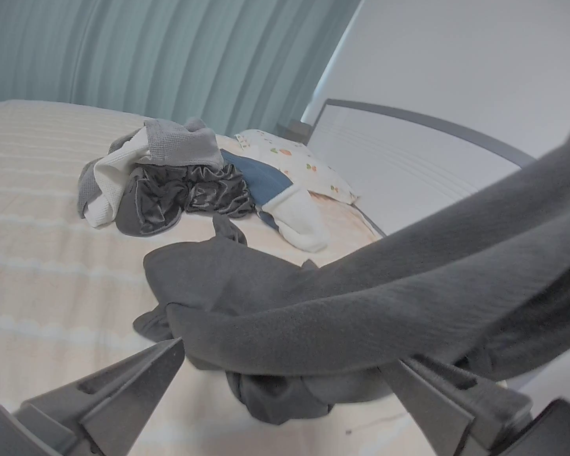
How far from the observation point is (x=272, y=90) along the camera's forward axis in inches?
53.79

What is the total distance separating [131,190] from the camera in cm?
24.6

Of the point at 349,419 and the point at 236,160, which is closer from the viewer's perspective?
the point at 349,419

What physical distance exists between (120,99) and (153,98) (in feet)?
0.799

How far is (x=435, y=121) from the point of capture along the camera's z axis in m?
0.556

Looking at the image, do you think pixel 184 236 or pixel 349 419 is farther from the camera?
pixel 184 236

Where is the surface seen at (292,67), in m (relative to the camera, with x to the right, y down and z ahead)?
(0.062, -1.184, 1.298)

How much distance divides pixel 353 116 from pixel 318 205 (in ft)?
1.800

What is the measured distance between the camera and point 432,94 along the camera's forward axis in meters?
0.574

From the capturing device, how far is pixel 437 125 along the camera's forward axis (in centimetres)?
54.5

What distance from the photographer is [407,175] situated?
62.8 centimetres

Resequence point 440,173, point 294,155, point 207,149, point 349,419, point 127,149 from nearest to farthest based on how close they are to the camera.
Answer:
point 349,419, point 127,149, point 207,149, point 440,173, point 294,155

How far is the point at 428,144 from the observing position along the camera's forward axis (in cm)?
56.9

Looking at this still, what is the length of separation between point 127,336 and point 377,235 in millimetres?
704

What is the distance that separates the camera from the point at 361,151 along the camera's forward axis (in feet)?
2.767

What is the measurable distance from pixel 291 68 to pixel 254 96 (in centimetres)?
34.6

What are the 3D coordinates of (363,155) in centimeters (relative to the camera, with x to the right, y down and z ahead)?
(33.7, -31.0, 82.6)

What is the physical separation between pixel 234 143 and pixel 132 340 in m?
1.026

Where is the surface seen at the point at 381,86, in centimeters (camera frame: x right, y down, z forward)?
(46.0, -67.5, 81.2)

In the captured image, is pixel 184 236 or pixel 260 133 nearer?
pixel 184 236

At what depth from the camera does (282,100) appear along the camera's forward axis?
1.440m

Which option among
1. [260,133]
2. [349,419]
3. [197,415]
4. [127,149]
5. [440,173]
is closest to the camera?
[197,415]

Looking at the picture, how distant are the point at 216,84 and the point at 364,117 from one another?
1.016 m
